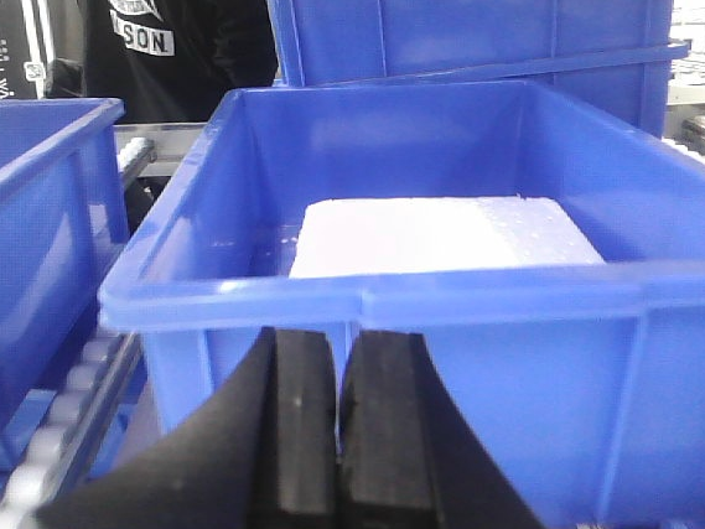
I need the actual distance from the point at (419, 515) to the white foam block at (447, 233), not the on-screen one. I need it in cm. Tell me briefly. 46.1 cm
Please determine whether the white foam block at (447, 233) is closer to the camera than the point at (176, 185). No.
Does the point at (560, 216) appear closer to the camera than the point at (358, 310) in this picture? No.
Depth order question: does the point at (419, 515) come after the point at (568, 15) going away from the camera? No.
